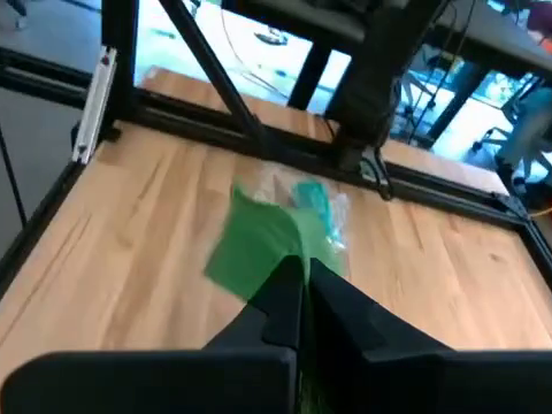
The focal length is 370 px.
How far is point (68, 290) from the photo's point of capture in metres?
0.35

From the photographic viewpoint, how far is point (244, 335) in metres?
0.06

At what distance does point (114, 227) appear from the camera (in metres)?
0.42

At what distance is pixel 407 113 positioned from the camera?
2684mm

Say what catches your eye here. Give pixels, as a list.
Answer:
- bandage (255, 248)

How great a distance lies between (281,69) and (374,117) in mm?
2236

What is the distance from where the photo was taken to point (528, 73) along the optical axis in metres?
0.80

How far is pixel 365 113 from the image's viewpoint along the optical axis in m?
0.53

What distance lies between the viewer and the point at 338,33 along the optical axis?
753 mm

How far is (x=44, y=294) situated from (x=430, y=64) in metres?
2.92

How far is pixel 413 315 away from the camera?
0.47 m

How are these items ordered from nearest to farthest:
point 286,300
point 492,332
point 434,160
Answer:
point 286,300 < point 492,332 < point 434,160

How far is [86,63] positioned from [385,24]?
1.86 m

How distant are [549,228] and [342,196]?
244.3cm

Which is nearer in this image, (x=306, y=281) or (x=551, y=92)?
(x=306, y=281)

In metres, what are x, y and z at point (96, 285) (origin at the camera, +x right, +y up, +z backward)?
(-0.178, -0.078, -0.364)

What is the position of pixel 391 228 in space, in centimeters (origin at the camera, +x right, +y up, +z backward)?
(17.6, -3.2, -57.2)

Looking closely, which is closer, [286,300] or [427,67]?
[286,300]
